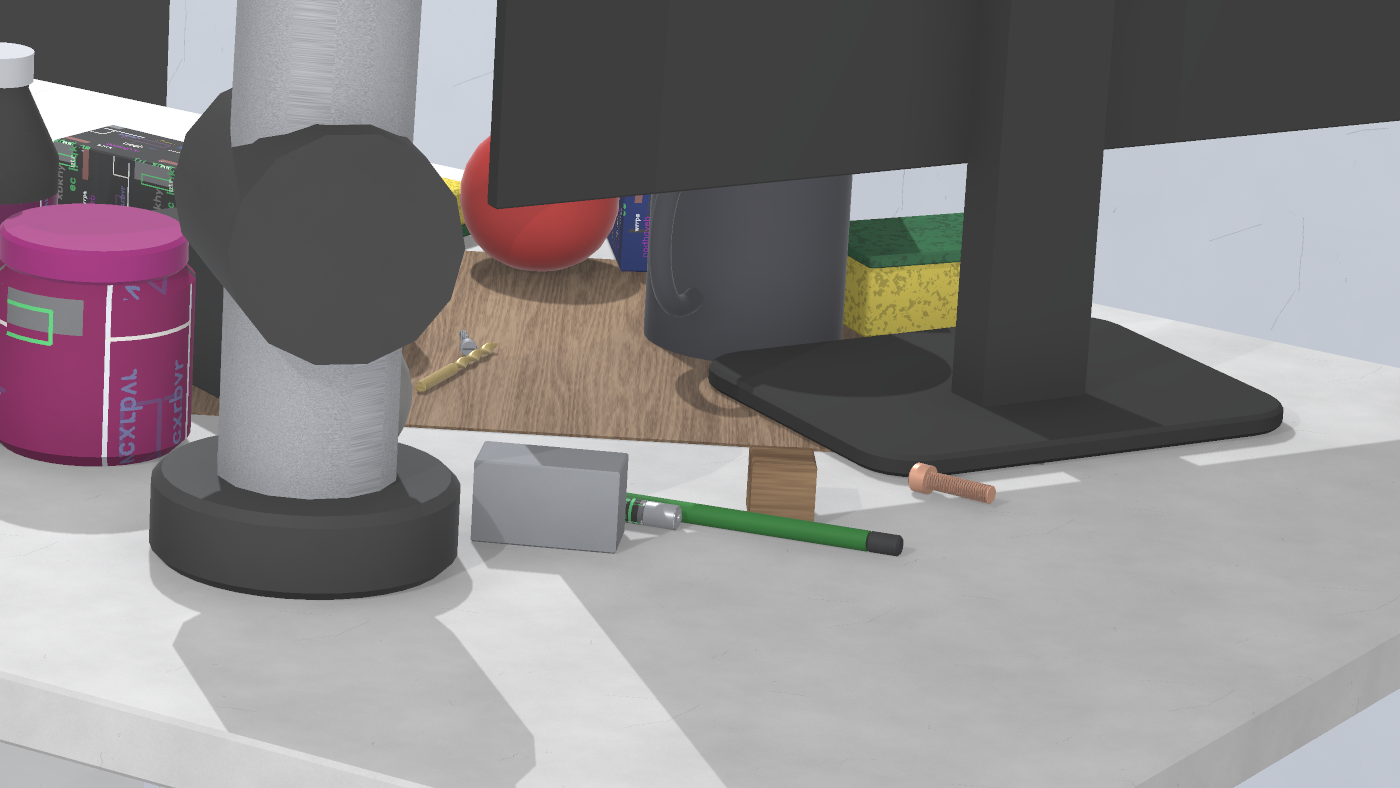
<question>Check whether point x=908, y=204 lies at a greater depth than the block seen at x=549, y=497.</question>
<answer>yes</answer>
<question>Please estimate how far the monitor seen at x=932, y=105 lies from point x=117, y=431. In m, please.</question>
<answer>0.39m</answer>
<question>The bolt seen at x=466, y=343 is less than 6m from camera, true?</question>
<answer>yes</answer>
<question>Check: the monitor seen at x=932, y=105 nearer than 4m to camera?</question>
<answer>yes</answer>
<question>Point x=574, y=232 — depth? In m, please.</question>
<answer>2.95m</answer>
